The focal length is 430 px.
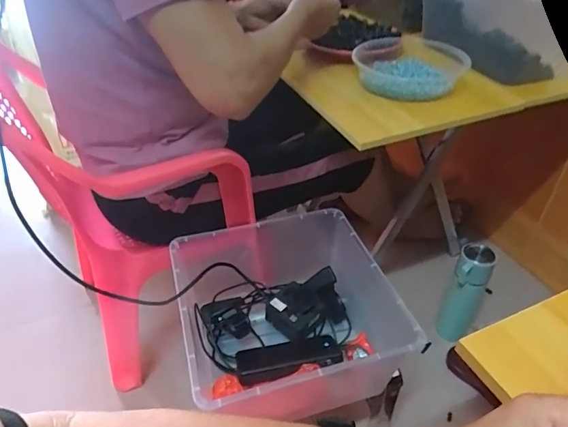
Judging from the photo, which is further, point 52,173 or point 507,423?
point 52,173

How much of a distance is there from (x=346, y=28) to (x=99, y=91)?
0.61m

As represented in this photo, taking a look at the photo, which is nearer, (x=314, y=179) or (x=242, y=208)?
(x=242, y=208)

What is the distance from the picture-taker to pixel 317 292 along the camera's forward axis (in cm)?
76.1

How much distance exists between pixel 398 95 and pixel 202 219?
392 millimetres

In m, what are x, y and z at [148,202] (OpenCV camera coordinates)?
(-0.216, -0.018, 0.690)

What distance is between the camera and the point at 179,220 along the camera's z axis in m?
0.76

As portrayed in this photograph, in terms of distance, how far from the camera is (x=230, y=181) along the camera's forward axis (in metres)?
0.70

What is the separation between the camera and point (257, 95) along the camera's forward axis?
0.55 meters

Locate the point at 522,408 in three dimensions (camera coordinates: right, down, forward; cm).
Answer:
(13.2, 10.8, 24.2)

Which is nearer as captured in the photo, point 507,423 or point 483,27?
point 507,423

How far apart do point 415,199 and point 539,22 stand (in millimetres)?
422

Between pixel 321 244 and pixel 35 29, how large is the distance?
56.5cm

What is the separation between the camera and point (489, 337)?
389 mm

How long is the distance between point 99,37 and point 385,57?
1.843 ft

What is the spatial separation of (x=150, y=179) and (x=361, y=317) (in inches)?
18.54

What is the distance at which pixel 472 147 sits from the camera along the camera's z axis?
1.17 m

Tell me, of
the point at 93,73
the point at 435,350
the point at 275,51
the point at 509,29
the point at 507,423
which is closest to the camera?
the point at 507,423

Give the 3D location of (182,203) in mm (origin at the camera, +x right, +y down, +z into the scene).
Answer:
(-162, -16, 695)

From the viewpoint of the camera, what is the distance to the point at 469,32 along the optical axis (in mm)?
790

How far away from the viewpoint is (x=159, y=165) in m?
0.62

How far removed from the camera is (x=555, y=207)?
108.5cm

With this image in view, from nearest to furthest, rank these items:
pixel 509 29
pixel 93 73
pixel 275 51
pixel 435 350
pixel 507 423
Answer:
pixel 507 423
pixel 93 73
pixel 275 51
pixel 509 29
pixel 435 350
